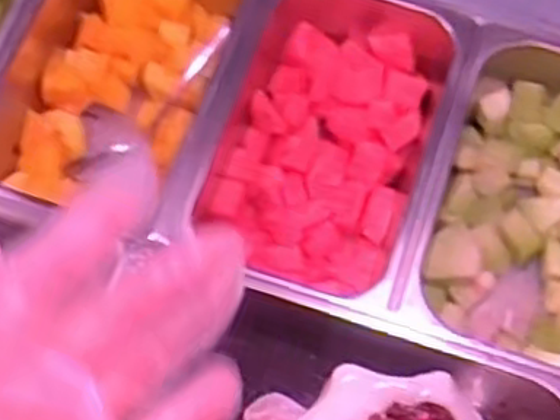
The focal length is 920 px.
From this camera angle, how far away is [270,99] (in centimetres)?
71.5

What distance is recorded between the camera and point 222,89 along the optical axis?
669mm

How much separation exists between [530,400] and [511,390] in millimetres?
14

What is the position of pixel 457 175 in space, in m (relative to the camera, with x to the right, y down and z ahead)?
(0.138, -0.027, 0.717)

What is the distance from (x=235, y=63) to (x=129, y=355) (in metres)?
0.391

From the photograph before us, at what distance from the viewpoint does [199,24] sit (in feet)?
2.529

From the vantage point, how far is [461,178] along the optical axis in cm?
71.2

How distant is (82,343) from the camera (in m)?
0.307

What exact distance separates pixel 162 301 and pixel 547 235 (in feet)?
1.440

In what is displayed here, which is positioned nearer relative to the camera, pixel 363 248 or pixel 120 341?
pixel 120 341

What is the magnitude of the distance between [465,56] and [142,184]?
16.63 inches

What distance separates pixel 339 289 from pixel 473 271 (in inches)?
3.91

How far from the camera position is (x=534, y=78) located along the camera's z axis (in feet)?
2.348

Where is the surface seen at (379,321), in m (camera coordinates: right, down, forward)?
(0.065, 0.073, 0.599)

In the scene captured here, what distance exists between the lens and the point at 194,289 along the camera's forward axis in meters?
0.325

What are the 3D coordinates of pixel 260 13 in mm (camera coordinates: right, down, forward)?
(-15, -148, 699)

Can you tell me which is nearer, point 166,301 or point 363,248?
point 166,301

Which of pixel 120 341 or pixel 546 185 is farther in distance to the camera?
pixel 546 185

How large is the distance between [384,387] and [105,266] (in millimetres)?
101

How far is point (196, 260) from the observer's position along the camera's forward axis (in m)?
0.322

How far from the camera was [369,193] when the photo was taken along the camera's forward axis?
707mm
